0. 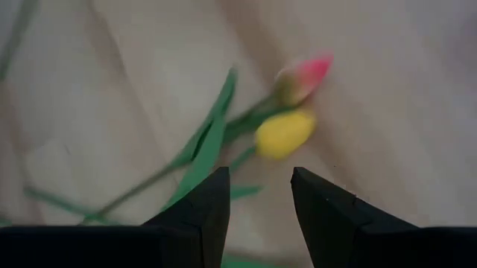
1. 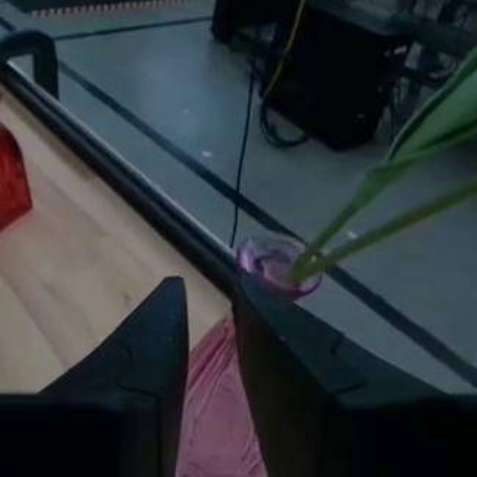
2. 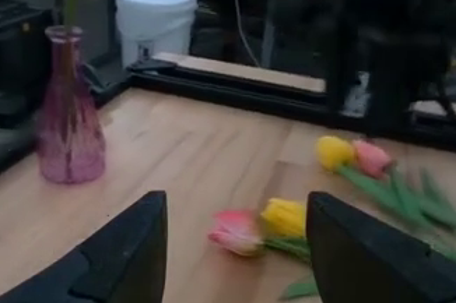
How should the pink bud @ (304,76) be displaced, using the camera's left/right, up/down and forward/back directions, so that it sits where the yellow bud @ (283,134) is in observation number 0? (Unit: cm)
Left by 2.0 cm, down by 4.7 cm and back by 0.9 cm.

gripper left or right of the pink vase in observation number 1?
Left.

